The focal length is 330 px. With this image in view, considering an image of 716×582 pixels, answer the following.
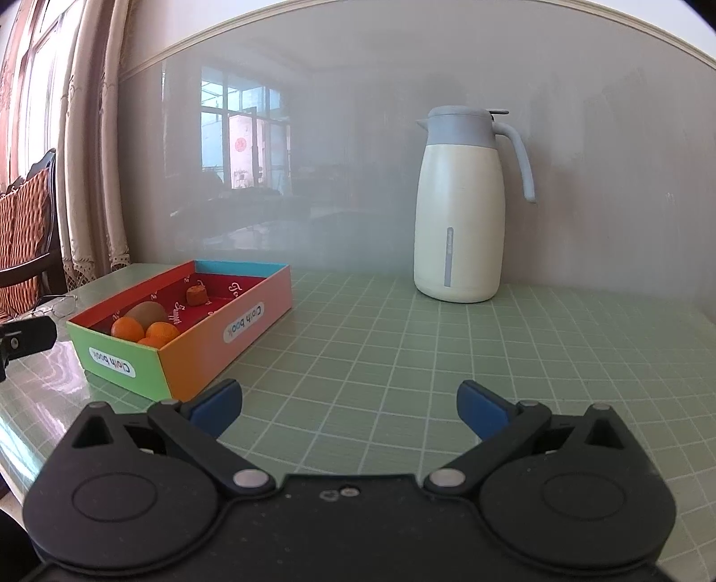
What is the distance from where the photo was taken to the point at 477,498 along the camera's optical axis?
53 mm

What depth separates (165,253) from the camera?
2.372ft

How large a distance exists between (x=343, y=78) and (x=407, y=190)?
0.764 ft

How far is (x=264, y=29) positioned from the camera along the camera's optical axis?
476 mm

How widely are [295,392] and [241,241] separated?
466 mm

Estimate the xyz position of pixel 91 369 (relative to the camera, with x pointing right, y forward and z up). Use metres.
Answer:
(-0.266, 0.264, -0.065)

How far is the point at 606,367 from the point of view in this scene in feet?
0.863

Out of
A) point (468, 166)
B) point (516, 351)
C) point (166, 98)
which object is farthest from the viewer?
point (166, 98)

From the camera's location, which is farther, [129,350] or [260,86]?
[260,86]

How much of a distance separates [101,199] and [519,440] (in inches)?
37.29

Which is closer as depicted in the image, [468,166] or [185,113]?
[468,166]

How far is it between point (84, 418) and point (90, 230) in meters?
0.859

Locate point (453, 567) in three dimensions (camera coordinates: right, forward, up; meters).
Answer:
(0.015, 0.036, -0.038)

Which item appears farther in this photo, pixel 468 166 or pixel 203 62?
pixel 203 62

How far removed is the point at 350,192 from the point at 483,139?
25.3 cm

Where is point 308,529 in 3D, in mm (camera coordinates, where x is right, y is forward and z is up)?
(-7, 45, -36)

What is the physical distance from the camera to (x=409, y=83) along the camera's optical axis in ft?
1.493

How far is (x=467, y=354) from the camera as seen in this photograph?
0.313m

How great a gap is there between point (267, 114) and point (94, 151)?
0.500 meters

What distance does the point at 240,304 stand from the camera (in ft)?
1.023

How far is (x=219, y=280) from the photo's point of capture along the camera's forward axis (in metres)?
0.454

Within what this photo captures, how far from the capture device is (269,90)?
523mm

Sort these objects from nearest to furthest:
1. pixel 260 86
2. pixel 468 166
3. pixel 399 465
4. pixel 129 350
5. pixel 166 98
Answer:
pixel 399 465 < pixel 129 350 < pixel 468 166 < pixel 260 86 < pixel 166 98
